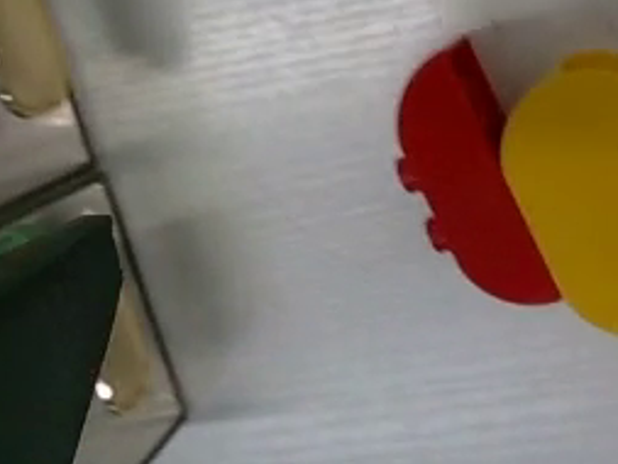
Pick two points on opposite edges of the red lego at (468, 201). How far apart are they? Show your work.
Physical size ≈ 5.7 cm
Opposite edges: (427, 63), (497, 296)
Size in the image = sqrt((497 - 427)^2 + (296 - 63)^2) = 243 px
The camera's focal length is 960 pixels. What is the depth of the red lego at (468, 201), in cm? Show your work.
Distance = focal length * physical size / size in the image = 960 * 5.7 / 243 = 22.5 cm
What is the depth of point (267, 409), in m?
0.276
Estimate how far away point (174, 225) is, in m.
0.271
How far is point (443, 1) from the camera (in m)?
0.241
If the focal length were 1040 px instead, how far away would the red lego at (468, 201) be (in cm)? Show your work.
Distance = focal length * physical size / size in the image = 1040 * 5.7 / 243 = 24.4 cm
